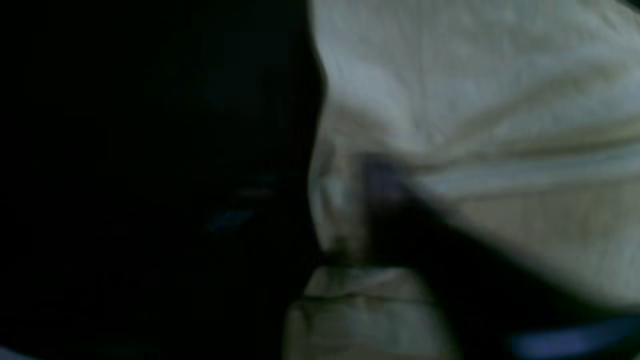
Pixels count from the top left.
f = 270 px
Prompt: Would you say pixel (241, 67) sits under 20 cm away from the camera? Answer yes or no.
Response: yes

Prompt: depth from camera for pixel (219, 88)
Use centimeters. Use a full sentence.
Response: The distance between the lens and pixel (219, 88) is 13.3 cm.

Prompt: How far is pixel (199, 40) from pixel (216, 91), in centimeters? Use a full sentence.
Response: The distance from pixel (199, 40) to pixel (216, 91) is 2.6 cm.

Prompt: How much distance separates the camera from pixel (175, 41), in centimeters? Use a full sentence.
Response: The distance between the lens and pixel (175, 41) is 13.1 cm.

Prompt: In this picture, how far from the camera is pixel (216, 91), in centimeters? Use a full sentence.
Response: Along the camera's viewing axis, pixel (216, 91) is 13.3 cm out.

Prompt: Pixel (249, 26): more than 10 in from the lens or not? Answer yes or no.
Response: no

